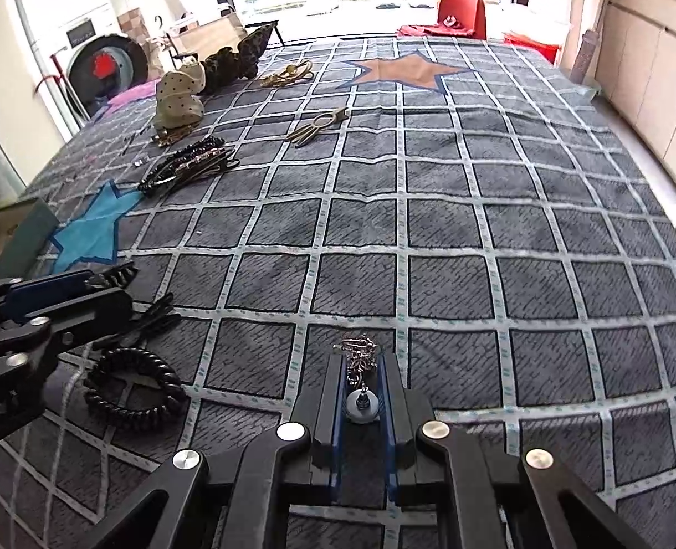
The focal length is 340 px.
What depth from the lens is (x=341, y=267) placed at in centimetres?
16.2

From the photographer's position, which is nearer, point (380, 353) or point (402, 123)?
point (380, 353)

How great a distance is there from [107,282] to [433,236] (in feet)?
0.534

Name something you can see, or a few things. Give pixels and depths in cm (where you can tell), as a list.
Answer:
- coil [132,393]: 13.7 cm
- silver chain pendant [360,403]

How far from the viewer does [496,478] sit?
0.060m

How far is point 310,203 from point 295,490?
0.155 metres

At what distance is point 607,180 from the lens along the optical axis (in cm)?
17.9

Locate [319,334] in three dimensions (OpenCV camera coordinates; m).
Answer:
(-0.008, 0.025, 0.142)

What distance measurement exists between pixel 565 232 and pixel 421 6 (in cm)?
212.9

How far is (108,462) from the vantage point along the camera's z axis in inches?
4.51

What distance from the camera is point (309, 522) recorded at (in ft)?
0.317

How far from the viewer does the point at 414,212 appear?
0.582ft

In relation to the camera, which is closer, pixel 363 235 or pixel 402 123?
pixel 363 235

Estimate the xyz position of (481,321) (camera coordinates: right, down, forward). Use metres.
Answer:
(0.060, 0.020, 0.135)

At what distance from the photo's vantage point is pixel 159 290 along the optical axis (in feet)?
0.564

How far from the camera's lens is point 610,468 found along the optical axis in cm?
8.4

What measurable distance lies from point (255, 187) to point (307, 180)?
36 millimetres

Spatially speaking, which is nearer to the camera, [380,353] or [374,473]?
[374,473]
